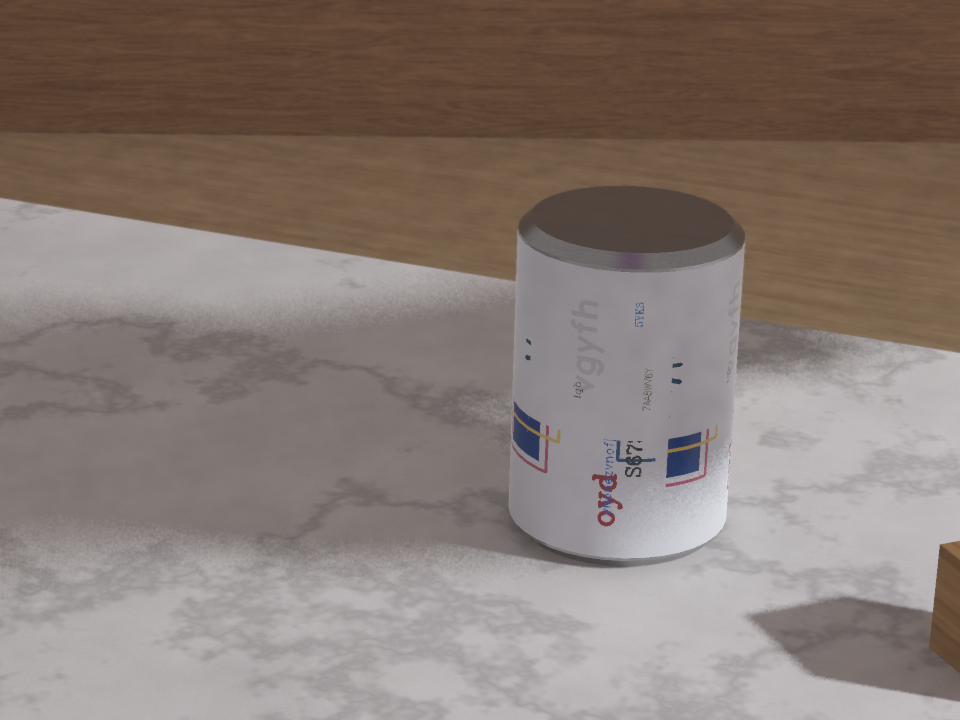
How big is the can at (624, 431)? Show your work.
True size ≈ 12.7 cm
Endpoints: (620, 565), (632, 186)
Apparent size = √((632 - 620)² + (565 - 186)²) = 379 px
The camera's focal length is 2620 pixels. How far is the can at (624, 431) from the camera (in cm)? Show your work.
Depth = focal length × true size / apparent size = 2620 × 12.7 / 379 = 87.8 cm
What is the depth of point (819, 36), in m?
4.227
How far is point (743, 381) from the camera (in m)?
1.014
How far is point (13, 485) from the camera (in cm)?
91.1
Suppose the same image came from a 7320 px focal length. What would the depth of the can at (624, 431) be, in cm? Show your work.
Depth = focal length × true size / apparent size = 7320 × 12.7 / 379 = 245.3 cm
